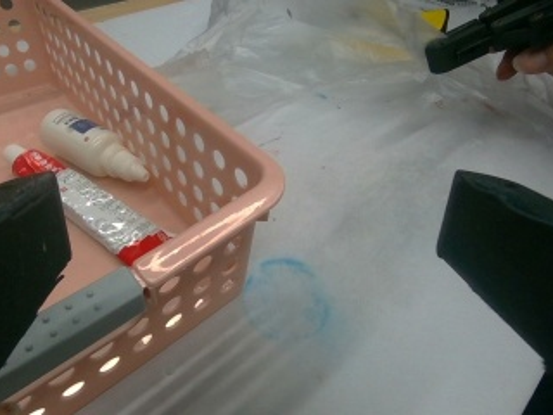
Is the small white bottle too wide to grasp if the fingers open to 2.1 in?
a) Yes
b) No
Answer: b)
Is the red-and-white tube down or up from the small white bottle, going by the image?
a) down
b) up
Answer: a)
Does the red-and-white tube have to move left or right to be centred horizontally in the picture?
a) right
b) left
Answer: a)
